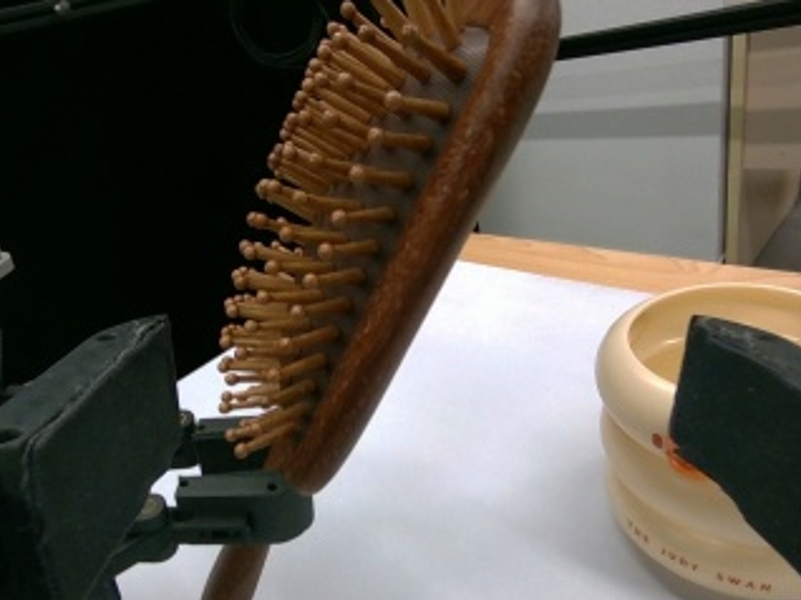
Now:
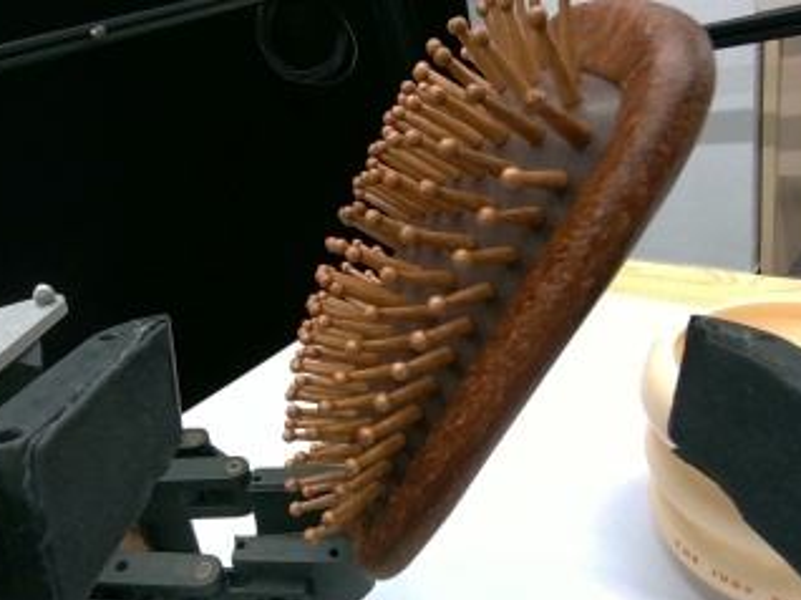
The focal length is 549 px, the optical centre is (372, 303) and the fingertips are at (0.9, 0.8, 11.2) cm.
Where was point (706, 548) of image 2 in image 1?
[657, 528]
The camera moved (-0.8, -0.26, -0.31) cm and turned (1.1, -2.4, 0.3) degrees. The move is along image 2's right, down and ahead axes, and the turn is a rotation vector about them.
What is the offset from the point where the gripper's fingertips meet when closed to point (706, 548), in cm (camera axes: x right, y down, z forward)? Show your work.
Match in image 1: (657, 528)
Lens distortion: small, but there's too little parallax to triangulate reliably
Depth by eye ~ 21.9 cm
Right of the camera ~ 13.5 cm
Down from the camera ~ 9.9 cm
Offset = (right, down, depth) - fingertips = (13.5, 9.9, 21.9) - (0.9, 0.8, 11.2) = (12.6, 9.1, 10.7) cm
Between the fingers? no
